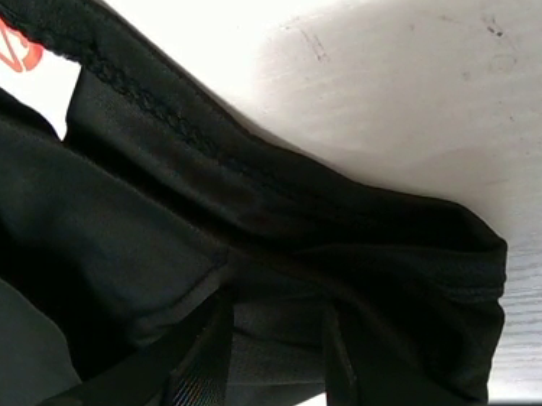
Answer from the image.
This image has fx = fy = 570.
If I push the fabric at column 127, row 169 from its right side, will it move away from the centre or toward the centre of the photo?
away from the centre
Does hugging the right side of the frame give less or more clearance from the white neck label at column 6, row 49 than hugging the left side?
more
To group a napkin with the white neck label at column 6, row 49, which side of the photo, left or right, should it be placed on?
left
